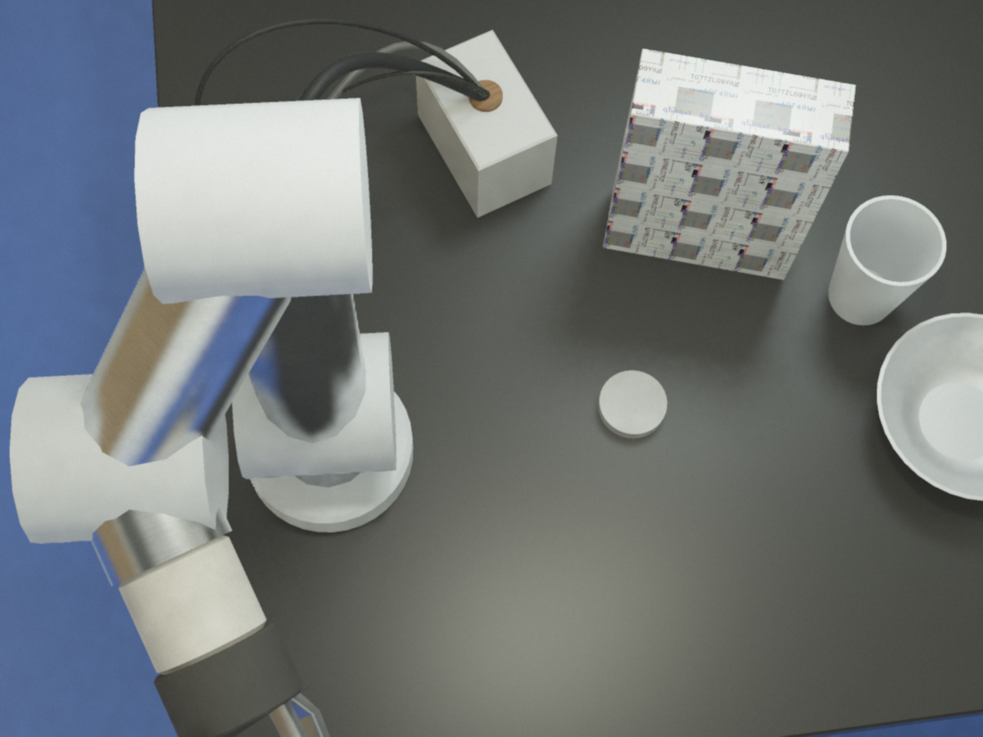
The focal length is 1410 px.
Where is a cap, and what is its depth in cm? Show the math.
Position in the image: (632, 404)
Edges: (599, 396), (665, 412)
Apparent size = √((665 − 599)² + (412 − 396)²) = 68 px
Physical size ≈ 5.6 cm
Distance from the camera = focal length × physical size / apparent size = 1410 × 5.6 / 68 = 116.1 cm
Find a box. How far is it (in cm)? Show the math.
Position in the image: (726, 163)
Edges: (622, 147), (831, 184)
Apparent size = √((831 − 622)² + (184 − 147)²) = 212 px
Physical size ≈ 16.0 cm
Distance from the camera = focal length × physical size / apparent size = 1410 × 16.0 / 212 = 106.4 cm
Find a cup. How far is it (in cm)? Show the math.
Position in the image: (887, 253)
Edges: (829, 300), (929, 211)
Apparent size = √((929 − 829)² + (300 − 211)²) = 134 px
Physical size ≈ 11.4 cm
Distance from the camera = focal length × physical size / apparent size = 1410 × 11.4 / 134 = 120.0 cm
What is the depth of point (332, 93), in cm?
110.5
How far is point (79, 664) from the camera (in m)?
1.87
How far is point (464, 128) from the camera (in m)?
1.18
